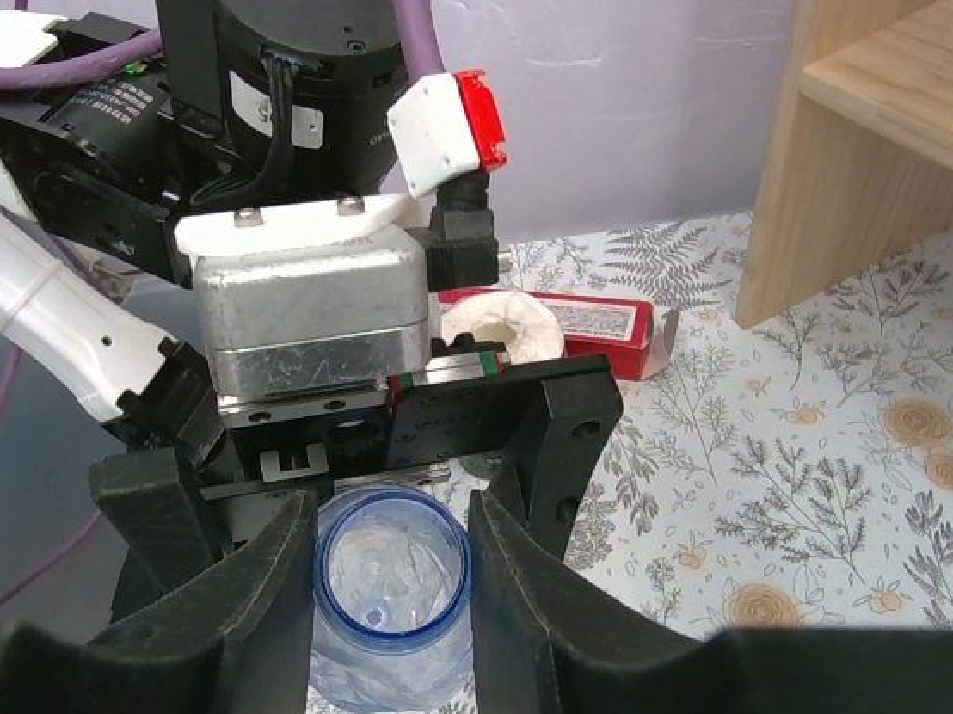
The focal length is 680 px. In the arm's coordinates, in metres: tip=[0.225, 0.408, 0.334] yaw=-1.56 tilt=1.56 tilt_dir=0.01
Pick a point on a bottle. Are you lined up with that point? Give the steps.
Bottle: pixel (393, 554)
Where the gripper would land, going straight down: (396, 507)
Offset right in the picture ~ 0.000 m
Offset up in the picture ~ -0.013 m
Picture right, in the arm's axes = (cos(yaw), sin(yaw)) = (cos(-1.56), sin(-1.56)) = (0.011, -1.000)
Picture up, in the arm's axes = (-sin(yaw), cos(yaw)) = (1.000, 0.011)
Move = offset right * picture right + offset up * picture up = 0.000 * (0.011, -1.000) + (-0.013) * (1.000, 0.011) = (-0.013, 0.000) m
New position = tip + move = (0.225, 0.408) + (-0.013, 0.000) = (0.212, 0.408) m
Distance to move = sqrt((-0.013)**2 + 0.000**2) = 0.013 m
Lined up (within 0.02 m)? 0.013 < 0.02, so yes
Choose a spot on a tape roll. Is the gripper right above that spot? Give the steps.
Tape roll: pixel (508, 317)
Where the gripper would land, going straight down: (396, 507)
Offset right in the picture ~ 0.028 m
Offset up in the picture ~ 0.266 m
Picture right, in the arm's axes = (cos(yaw), sin(yaw)) = (cos(-1.56), sin(-1.56)) = (0.011, -1.000)
Picture up, in the arm's axes = (-sin(yaw), cos(yaw)) = (1.000, 0.011)
Move = offset right * picture right + offset up * picture up = 0.028 * (0.011, -1.000) + 0.266 * (1.000, 0.011) = (0.266, -0.025) m
New position = tip + move = (0.225, 0.408) + (0.266, -0.025) = (0.491, 0.383) m
Distance to move = sqrt(0.266**2 + (-0.025)**2) = 0.267 m
Lined up (within 0.02 m)? 0.267 >= 0.02, so no
